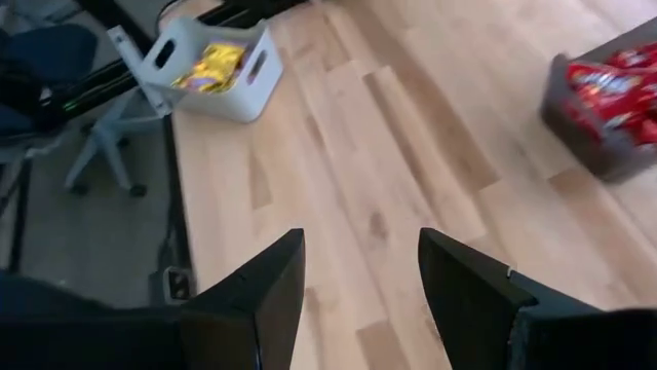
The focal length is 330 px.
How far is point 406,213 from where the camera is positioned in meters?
0.402

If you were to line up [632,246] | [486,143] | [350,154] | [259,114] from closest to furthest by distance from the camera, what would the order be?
[632,246]
[486,143]
[350,154]
[259,114]

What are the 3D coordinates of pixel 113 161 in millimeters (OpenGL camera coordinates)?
(-1094, 112, -1633)

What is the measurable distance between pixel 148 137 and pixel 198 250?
1.590m

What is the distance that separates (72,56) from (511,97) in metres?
1.545

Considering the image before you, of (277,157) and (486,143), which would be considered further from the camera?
(277,157)

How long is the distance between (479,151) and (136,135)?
1895mm

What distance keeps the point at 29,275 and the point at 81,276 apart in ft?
1.100

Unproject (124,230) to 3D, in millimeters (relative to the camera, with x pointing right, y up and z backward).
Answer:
(-998, -219, -1570)

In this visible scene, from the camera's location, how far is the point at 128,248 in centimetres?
152.5

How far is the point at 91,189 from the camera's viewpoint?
68.05 inches

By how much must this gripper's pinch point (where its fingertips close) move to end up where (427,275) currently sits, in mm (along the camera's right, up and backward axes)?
(16, -8, 12)

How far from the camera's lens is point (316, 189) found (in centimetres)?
44.5

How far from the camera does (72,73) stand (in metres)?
1.229

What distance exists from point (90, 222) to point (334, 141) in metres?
1.712

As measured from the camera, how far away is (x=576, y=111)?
0.332m

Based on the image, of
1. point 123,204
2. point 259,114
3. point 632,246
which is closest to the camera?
point 632,246

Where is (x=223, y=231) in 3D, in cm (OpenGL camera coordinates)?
(-15.4, -6.5, -45.8)

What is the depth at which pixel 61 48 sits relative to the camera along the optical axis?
1306 mm

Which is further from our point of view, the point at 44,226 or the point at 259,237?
the point at 44,226

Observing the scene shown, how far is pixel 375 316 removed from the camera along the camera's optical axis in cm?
36.6

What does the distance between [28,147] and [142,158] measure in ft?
1.526

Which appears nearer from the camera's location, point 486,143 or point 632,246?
point 632,246

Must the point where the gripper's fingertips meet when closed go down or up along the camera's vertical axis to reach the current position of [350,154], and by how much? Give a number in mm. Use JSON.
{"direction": "up", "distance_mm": 59}

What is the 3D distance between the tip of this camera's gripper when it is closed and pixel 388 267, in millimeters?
288

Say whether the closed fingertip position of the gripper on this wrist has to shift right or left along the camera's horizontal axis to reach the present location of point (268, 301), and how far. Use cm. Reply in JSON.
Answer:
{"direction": "left", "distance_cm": 2.4}

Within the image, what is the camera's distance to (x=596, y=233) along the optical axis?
0.341 metres
